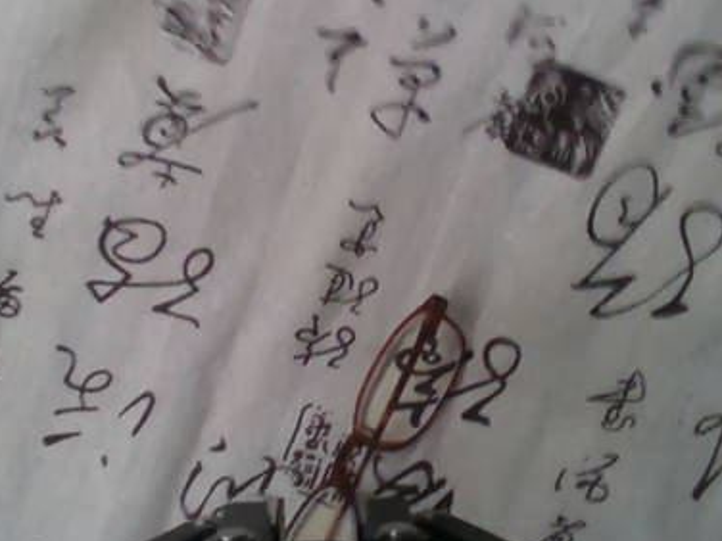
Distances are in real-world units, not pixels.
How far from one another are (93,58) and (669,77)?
0.581 feet

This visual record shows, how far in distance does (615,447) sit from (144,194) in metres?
0.172

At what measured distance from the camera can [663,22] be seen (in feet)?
0.876

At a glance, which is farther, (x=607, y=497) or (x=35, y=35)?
(x=607, y=497)

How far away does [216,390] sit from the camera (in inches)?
11.15

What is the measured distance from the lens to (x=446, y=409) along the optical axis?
284 mm

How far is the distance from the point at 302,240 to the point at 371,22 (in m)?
0.071

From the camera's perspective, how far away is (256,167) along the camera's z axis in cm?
27.3

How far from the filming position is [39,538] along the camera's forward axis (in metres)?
0.290

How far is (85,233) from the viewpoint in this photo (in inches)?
10.85

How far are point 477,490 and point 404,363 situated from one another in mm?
49

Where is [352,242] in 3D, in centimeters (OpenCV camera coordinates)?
(-0.3, -0.9, 27.6)

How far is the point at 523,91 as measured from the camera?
26.9cm

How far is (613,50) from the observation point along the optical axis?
26.8 centimetres

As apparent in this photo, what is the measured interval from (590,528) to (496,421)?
1.89 inches

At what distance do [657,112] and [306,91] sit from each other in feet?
0.355

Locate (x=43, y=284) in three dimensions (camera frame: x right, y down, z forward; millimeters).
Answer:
(-103, 5, 278)

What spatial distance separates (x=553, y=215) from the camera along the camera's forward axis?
0.901 feet

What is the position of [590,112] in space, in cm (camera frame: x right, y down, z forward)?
(7.1, -4.9, 27.0)
